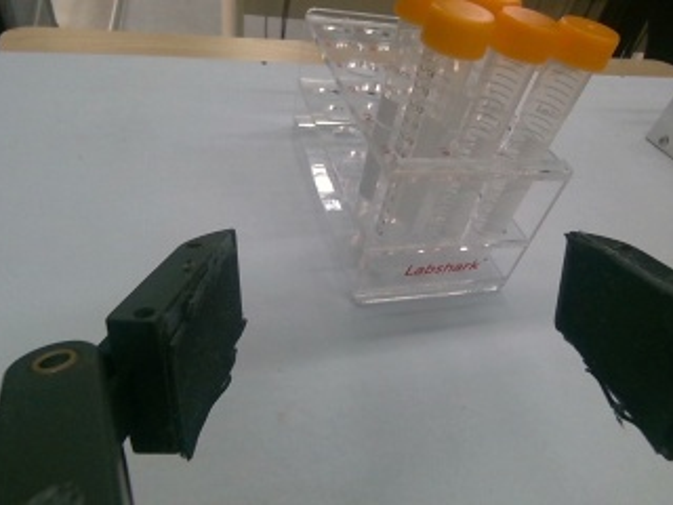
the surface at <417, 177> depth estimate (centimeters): 16.1
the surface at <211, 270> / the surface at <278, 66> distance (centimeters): 32.6
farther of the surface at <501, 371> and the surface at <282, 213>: surface at <282, 213>
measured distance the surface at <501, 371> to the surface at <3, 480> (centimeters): 18.0
